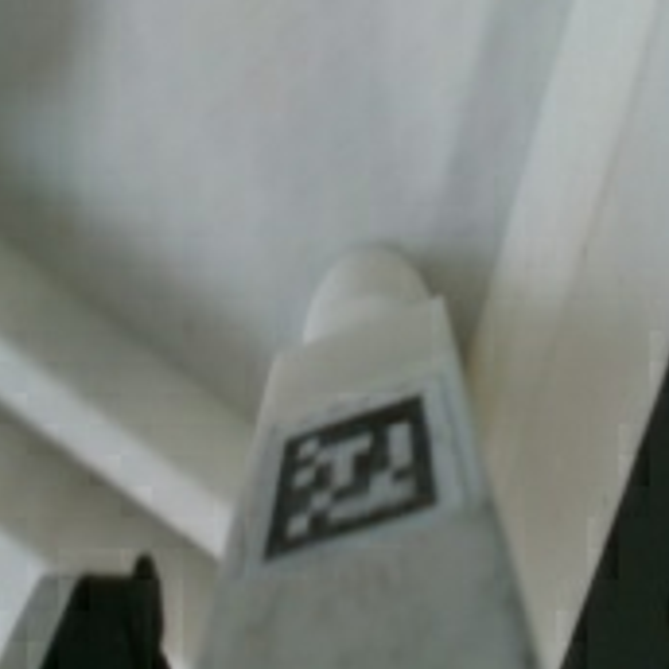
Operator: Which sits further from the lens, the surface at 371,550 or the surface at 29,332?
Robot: The surface at 29,332
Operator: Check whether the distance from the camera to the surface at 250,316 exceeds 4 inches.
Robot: Yes
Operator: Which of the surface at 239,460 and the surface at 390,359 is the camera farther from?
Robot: The surface at 239,460
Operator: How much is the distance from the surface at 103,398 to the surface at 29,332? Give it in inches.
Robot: 0.7 inches
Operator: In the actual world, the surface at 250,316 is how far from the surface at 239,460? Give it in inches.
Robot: 0.8 inches
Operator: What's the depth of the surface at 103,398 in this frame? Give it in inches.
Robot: 5.0 inches
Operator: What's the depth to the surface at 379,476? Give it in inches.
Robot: 3.1 inches
